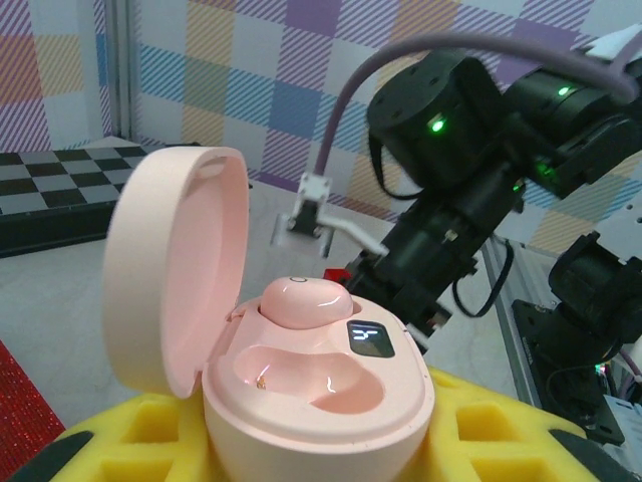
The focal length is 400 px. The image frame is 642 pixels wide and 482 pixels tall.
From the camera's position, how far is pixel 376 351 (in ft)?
0.249

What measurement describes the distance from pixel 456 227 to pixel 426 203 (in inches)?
1.07

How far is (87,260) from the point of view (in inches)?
17.05

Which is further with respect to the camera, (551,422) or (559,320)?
(559,320)

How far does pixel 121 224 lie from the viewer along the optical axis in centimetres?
5.6

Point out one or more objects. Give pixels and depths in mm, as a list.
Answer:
- pink charging case [311, 392]: 69 mm

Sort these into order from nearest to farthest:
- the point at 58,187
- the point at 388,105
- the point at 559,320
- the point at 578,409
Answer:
the point at 388,105, the point at 578,409, the point at 559,320, the point at 58,187

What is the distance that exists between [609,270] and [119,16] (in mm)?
810

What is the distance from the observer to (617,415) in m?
0.405

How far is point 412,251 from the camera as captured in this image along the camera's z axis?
0.261 m

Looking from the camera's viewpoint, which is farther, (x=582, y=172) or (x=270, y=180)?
(x=270, y=180)

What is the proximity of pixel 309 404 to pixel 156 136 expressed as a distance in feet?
2.767

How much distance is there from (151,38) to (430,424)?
827 mm

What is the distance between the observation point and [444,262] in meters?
0.260

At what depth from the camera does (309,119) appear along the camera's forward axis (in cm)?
71.7

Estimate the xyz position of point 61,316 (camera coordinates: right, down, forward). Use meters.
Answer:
(-0.235, 0.069, 0.361)

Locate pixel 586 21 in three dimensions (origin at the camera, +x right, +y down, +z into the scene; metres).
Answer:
(0.391, -0.318, 0.563)

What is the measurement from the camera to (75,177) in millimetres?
496
